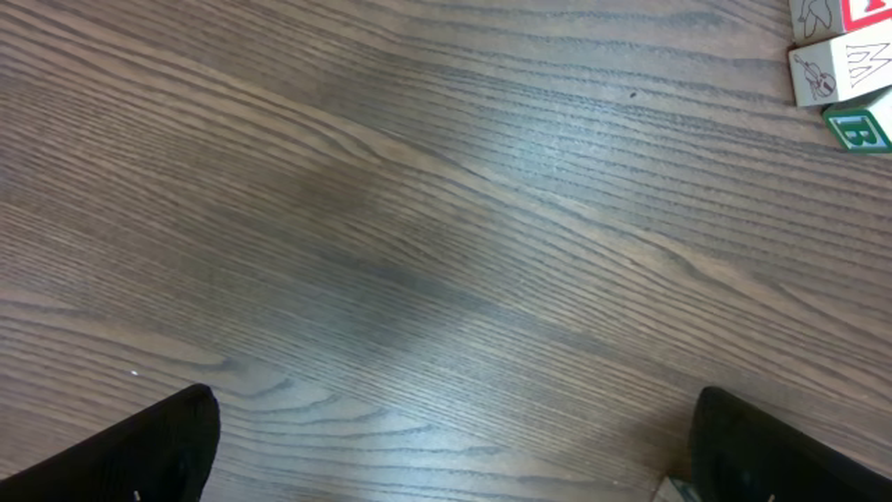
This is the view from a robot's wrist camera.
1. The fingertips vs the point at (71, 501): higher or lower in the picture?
higher
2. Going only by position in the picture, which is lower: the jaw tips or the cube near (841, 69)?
the jaw tips
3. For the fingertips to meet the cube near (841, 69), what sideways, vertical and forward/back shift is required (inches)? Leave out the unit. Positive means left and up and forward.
[-7.5, 2.2, 6.5]
